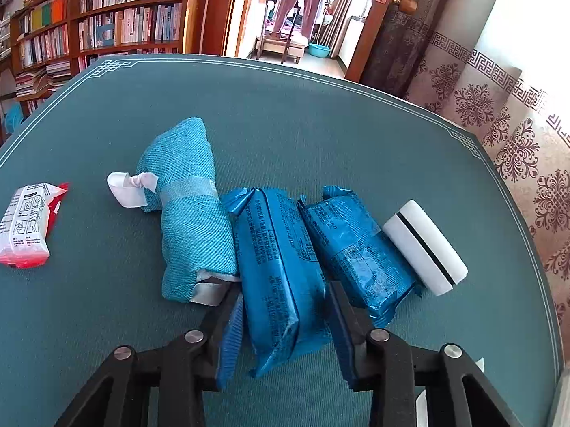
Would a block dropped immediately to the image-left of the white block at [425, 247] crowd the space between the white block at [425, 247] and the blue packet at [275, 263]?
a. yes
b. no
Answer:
a
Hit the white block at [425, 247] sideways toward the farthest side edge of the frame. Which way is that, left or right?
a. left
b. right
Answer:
a
